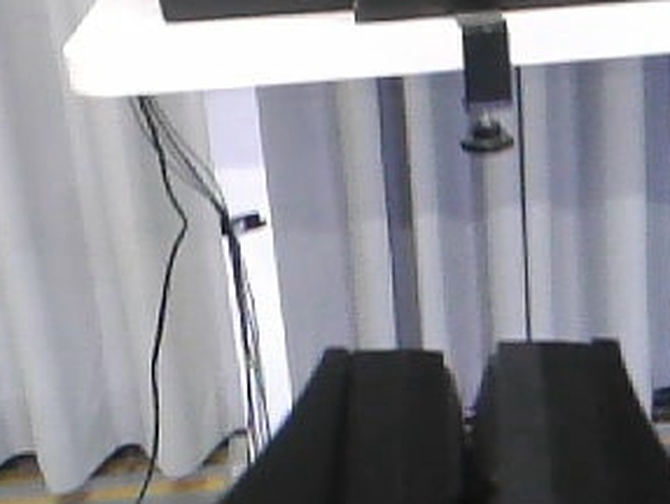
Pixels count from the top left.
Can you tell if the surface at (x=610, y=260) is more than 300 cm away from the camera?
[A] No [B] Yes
[A] No
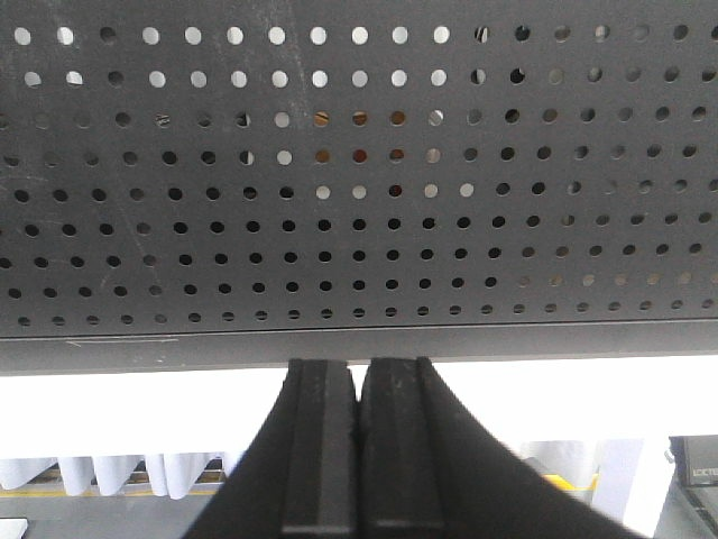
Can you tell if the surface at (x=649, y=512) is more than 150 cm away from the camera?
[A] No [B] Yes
[A] No
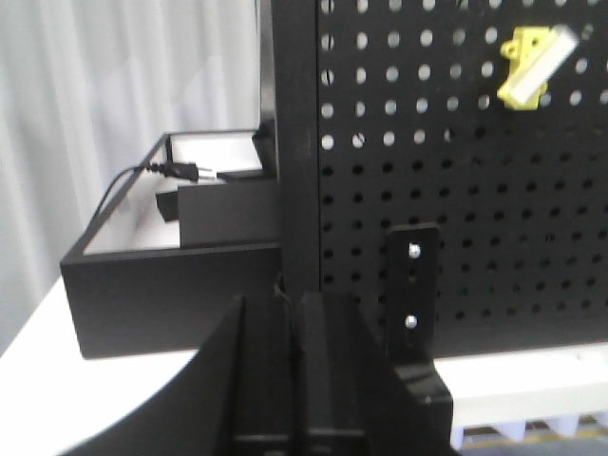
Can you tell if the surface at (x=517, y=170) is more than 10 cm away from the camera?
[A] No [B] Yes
[B] Yes
